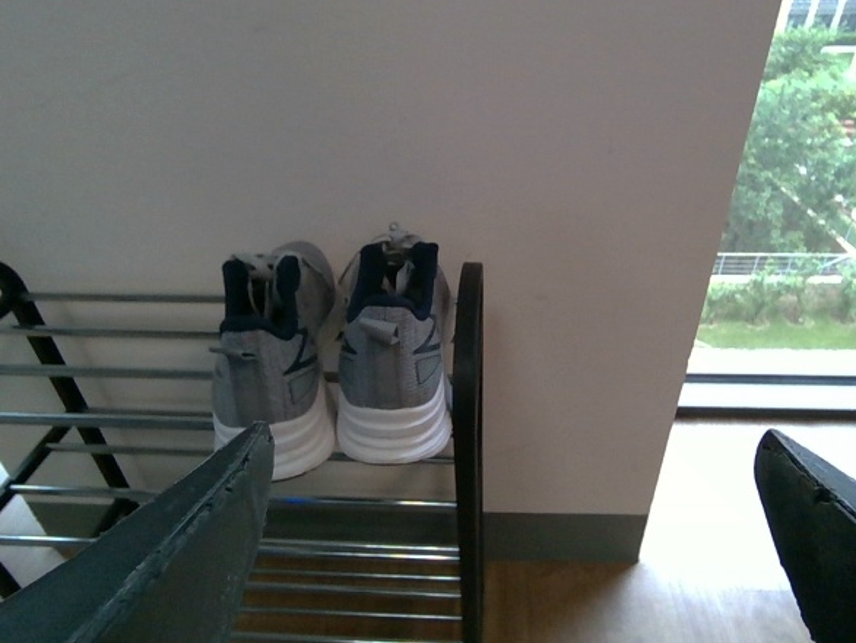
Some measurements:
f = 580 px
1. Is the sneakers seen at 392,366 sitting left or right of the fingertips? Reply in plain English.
To bring the tool in line with the sneakers seen at 392,366, nudge it left.
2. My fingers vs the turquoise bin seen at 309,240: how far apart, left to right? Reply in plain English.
I'd need a view that shows the turquoise bin, and this one doesn't.
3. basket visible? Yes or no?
No
